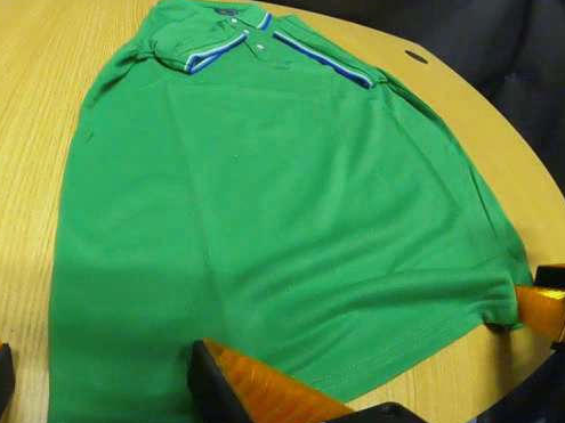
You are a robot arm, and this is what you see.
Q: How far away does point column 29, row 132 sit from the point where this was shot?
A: 0.186 m
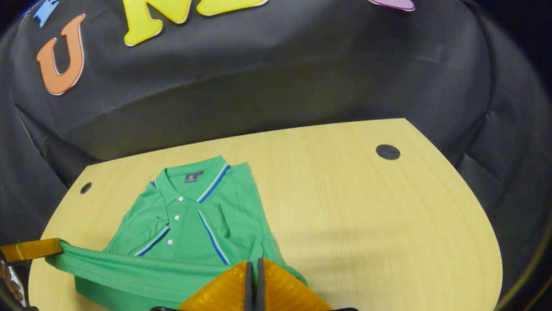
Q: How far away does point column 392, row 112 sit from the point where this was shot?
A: 0.483 m
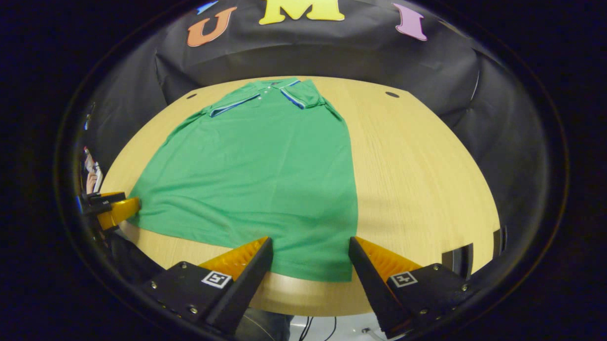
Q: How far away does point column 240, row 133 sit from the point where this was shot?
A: 0.259 m
